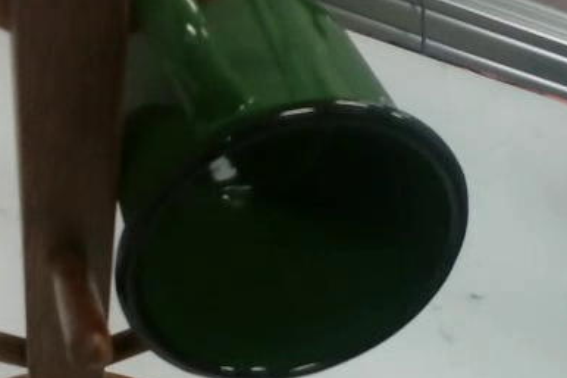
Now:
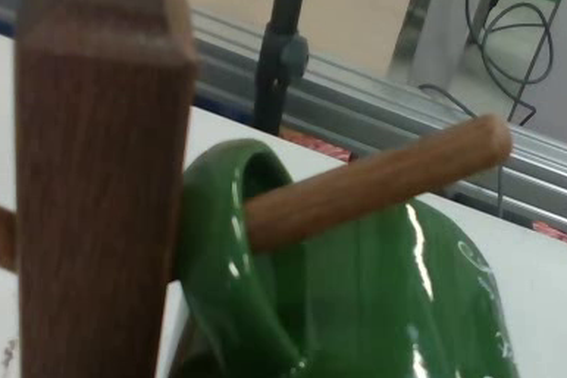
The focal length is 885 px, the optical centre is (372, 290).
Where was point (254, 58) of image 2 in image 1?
out of view
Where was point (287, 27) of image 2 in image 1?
out of view
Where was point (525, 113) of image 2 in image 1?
out of view
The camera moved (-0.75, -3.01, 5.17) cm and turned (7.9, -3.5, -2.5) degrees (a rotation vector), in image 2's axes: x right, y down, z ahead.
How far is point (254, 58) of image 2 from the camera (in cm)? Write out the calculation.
Same point in image 1: out of view, so can't triangulate
Estimated depth ≈ 80.6 cm
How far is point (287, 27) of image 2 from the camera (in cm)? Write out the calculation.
Same point in image 1: out of view, so can't triangulate
Estimated depth ≈ 68.1 cm
